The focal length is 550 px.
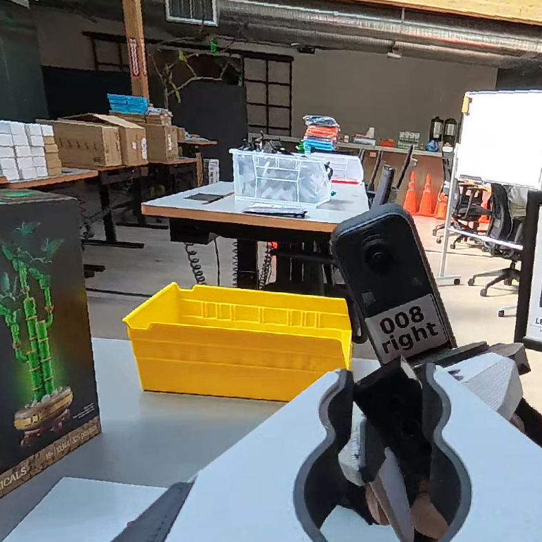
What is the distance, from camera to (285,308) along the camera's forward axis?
944 millimetres

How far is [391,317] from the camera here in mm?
298

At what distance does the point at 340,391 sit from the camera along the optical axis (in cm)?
11.8

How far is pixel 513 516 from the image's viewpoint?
0.243 ft

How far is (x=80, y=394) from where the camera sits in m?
0.649

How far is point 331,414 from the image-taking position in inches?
4.40

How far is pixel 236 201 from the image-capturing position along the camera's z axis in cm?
231.7
